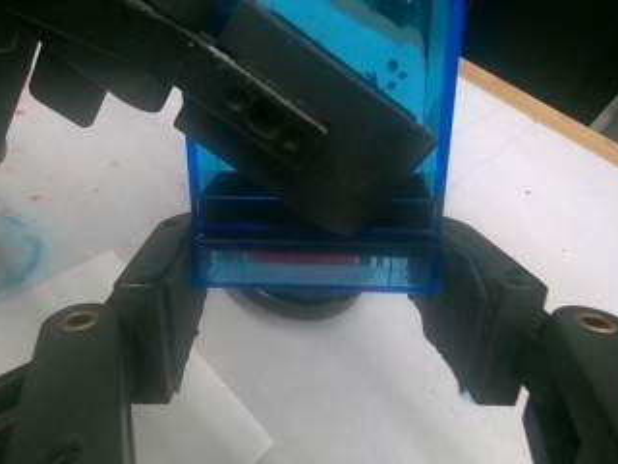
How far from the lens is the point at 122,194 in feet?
0.647

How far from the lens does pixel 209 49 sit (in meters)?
0.059

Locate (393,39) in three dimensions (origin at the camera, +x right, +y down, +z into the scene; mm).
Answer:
(14, -32, 71)

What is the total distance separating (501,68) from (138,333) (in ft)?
5.856

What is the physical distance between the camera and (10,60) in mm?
69

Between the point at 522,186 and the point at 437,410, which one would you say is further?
the point at 522,186

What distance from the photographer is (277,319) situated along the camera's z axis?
0.174m

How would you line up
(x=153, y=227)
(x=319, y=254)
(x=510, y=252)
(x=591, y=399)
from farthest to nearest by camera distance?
1. (x=510, y=252)
2. (x=153, y=227)
3. (x=319, y=254)
4. (x=591, y=399)

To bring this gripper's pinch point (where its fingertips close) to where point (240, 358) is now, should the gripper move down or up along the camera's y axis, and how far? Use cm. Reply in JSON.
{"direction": "down", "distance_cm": 4.2}

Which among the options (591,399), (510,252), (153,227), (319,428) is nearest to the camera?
(591,399)

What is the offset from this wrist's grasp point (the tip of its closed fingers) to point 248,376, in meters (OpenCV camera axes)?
(-0.022, 0.047, 0.041)

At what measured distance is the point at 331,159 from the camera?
6.6 cm

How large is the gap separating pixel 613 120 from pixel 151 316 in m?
1.690

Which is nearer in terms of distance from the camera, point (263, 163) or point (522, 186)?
point (263, 163)

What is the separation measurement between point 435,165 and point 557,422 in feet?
0.146

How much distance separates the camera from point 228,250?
0.265 feet

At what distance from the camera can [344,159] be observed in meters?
0.068

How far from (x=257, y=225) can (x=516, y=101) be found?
426mm

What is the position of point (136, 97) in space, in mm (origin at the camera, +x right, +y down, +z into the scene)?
(-27, -21, 62)

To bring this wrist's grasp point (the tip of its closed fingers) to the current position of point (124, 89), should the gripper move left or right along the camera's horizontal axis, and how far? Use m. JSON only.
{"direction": "left", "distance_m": 0.028}

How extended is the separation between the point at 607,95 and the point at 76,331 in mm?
1690

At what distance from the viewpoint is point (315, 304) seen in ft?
0.561

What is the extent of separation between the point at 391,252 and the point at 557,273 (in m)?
0.197

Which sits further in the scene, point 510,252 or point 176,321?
point 510,252

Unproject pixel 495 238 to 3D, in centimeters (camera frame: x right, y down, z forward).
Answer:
(10.5, 0.4, 24.6)

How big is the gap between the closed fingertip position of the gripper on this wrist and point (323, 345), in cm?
7.1

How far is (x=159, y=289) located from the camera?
6.7cm
